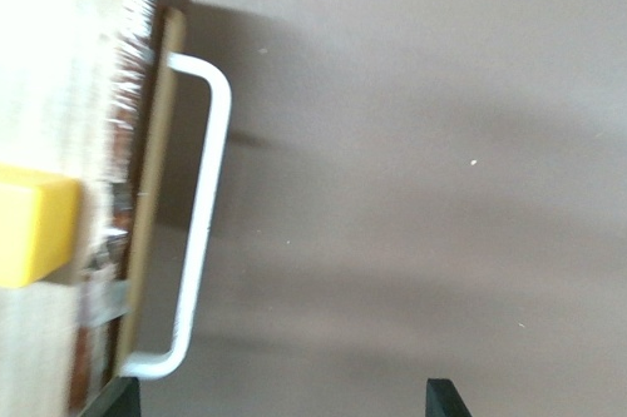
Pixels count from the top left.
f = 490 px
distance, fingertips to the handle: 12.2 cm
